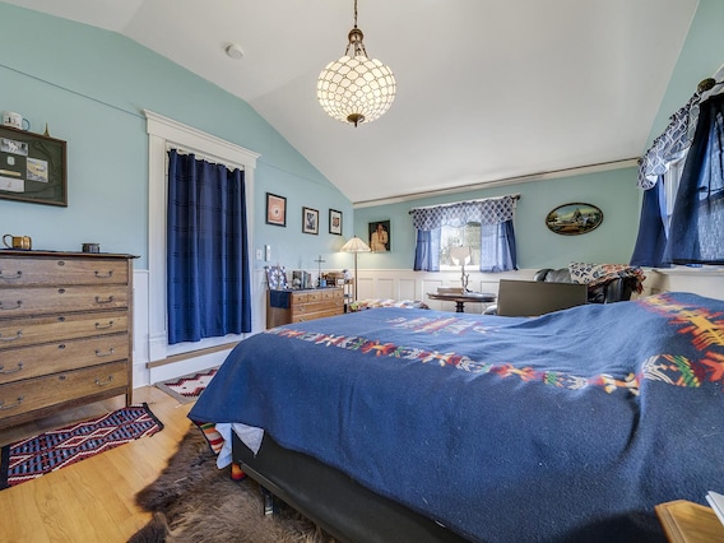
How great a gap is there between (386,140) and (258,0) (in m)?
1.93

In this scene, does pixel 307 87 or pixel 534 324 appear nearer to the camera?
pixel 534 324

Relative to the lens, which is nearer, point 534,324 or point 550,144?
point 534,324

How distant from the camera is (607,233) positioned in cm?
353

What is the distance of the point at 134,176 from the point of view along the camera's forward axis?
250cm

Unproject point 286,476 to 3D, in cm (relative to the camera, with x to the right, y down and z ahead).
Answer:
(-30, 79, 112)

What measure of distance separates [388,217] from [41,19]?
13.8 feet

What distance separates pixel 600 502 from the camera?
574 mm

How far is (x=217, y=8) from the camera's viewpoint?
7.21 feet

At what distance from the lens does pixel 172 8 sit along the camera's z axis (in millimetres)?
2199

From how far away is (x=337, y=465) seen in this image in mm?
926

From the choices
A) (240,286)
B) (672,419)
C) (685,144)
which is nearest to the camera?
(672,419)

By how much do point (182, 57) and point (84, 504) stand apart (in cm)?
342

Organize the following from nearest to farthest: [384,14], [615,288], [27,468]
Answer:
1. [27,468]
2. [384,14]
3. [615,288]

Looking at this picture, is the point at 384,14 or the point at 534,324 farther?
the point at 384,14

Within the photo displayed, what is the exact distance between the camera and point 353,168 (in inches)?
171

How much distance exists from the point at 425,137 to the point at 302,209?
190 cm

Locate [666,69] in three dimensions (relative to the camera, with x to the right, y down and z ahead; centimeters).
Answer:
(231, -154, 235)

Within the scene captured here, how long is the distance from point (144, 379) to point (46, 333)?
1.02 metres

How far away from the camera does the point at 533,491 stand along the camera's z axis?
65cm

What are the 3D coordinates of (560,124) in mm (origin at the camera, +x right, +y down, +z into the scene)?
(1983, -1485, 3051)

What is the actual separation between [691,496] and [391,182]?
4.36 metres

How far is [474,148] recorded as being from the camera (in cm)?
357
